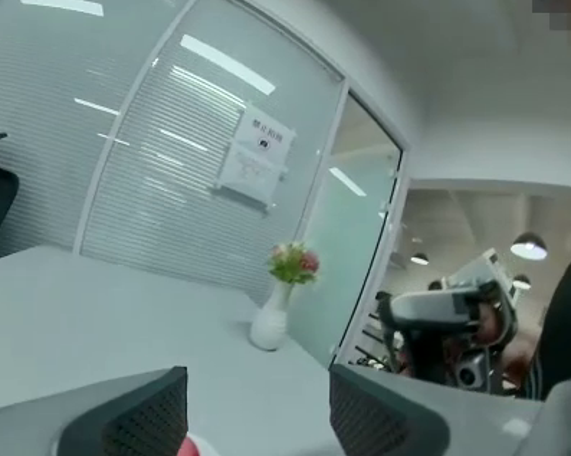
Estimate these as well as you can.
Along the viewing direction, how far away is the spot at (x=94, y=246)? 78.2 centimeters.
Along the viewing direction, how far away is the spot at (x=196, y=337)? 49.3 centimeters.
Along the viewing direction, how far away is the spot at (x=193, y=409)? 25.3 centimeters.
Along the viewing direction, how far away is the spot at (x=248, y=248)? 122.2 centimeters.
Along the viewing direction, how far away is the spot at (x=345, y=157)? 170.4 centimeters.
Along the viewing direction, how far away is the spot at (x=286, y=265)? 57.8 centimeters.
